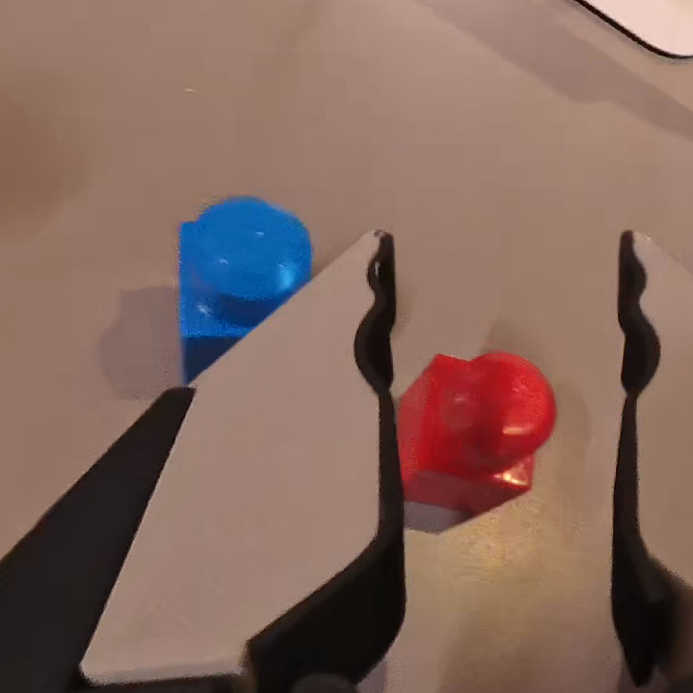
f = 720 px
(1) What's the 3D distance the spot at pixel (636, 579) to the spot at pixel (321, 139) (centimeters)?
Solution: around 21.1 cm
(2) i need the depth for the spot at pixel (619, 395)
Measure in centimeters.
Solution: around 23.8 cm
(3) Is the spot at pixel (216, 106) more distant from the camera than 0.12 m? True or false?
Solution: true
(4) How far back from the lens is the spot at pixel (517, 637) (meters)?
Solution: around 0.205 m
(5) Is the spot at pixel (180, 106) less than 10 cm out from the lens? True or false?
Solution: false
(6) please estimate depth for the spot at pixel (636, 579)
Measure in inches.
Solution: around 2.7 in
